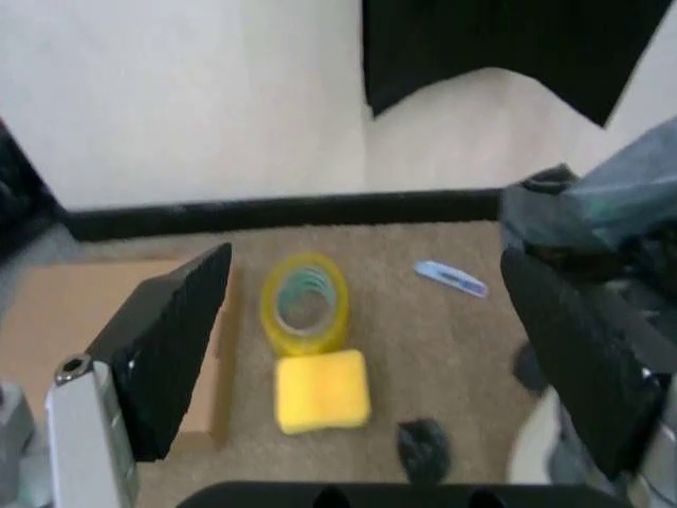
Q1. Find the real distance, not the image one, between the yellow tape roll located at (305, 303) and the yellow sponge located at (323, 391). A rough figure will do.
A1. approx. 111 mm

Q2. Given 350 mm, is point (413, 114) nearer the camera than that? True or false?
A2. false

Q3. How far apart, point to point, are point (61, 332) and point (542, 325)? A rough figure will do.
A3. approx. 528 mm

